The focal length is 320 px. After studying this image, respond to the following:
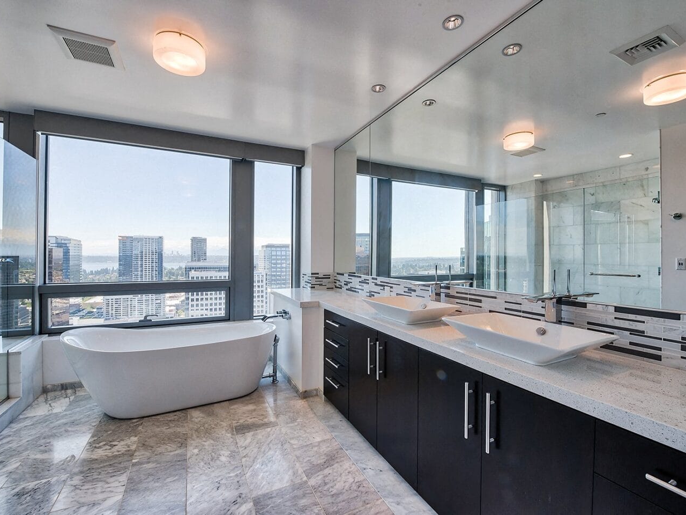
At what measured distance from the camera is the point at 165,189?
3521 millimetres

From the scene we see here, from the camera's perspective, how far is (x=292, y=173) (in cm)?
408

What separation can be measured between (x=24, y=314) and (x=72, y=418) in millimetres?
1129

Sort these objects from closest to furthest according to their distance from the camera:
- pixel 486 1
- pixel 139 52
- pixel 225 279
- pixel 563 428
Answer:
pixel 563 428 → pixel 486 1 → pixel 139 52 → pixel 225 279

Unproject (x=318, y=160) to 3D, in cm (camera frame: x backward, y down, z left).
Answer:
(-377, -113, 29)

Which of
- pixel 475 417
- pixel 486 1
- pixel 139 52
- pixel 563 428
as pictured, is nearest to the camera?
pixel 563 428

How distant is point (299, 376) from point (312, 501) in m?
1.29

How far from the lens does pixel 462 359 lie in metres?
1.41

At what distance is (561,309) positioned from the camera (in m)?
1.54

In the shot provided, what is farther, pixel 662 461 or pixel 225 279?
pixel 225 279

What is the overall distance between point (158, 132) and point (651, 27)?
12.2ft

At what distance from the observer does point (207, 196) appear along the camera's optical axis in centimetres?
370

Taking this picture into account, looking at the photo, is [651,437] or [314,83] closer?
[651,437]

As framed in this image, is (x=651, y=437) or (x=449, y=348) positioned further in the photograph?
(x=449, y=348)

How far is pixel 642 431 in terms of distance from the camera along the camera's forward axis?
850 millimetres

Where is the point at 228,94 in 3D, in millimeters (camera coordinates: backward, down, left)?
(-2578, -1297, 908)

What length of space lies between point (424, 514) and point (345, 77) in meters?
2.69

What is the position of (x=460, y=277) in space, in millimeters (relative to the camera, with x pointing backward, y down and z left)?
(-2258, 140, -817)

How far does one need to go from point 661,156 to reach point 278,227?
11.3ft

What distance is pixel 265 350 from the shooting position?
9.77ft

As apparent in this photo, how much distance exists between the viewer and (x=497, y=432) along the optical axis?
4.17 ft

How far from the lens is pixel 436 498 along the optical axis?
1.60 m

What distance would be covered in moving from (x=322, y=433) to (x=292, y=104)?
2.62m
